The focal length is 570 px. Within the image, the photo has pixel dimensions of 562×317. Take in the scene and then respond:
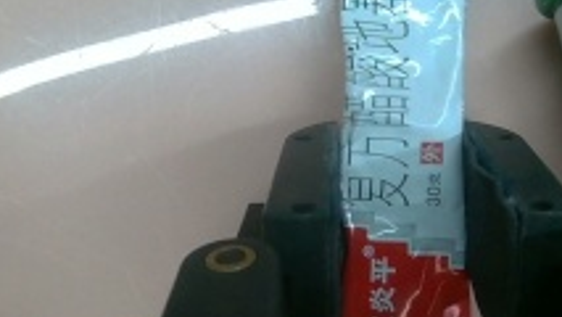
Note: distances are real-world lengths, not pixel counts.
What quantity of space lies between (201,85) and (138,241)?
3.2 cm

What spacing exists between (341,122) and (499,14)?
0.127 feet

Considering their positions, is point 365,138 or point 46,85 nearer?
point 365,138

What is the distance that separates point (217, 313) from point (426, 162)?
4.5cm

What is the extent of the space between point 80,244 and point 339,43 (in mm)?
62

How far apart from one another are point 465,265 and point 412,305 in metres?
0.011

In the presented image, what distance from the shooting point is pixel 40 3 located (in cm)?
11.8

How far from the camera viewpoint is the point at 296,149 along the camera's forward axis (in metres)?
0.097

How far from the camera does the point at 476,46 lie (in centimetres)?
11.0

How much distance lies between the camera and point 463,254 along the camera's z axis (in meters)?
0.092

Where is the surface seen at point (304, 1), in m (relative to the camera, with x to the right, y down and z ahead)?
(0.005, -0.030, 0.114)

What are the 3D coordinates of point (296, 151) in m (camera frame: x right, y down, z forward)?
(0.003, -0.001, 0.096)

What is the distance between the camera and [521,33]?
0.360ft

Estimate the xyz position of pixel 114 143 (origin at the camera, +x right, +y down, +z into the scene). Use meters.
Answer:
(-0.030, -0.002, 0.114)

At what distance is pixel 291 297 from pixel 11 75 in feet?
0.233

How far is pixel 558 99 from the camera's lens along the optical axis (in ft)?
0.353

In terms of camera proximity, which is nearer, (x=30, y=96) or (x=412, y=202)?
(x=412, y=202)

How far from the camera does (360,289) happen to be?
0.306 ft

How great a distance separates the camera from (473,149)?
0.092 metres

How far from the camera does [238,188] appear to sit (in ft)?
0.364

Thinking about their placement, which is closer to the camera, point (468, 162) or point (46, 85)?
point (468, 162)
